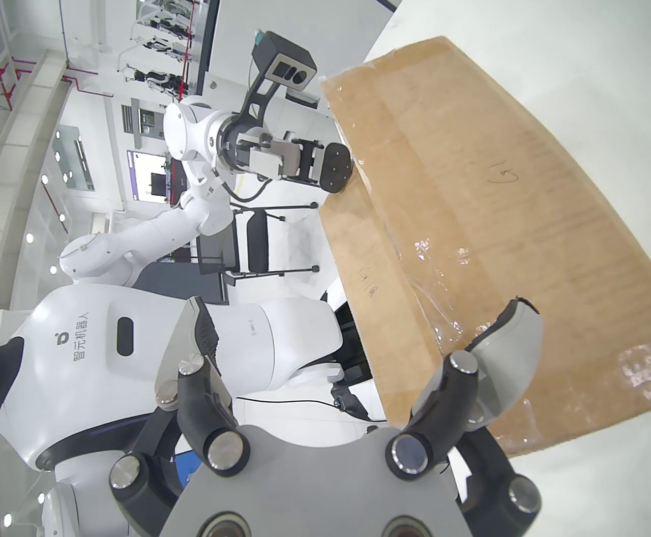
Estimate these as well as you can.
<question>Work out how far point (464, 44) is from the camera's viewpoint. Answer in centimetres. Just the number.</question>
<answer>33.1</answer>
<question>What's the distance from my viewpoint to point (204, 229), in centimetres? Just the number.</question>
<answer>61.2</answer>
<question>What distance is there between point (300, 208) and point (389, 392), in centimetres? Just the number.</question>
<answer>186.0</answer>
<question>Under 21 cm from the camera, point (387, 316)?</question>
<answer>no</answer>
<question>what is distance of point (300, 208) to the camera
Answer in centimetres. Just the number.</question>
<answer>198.9</answer>
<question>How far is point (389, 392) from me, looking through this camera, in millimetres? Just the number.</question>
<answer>260</answer>
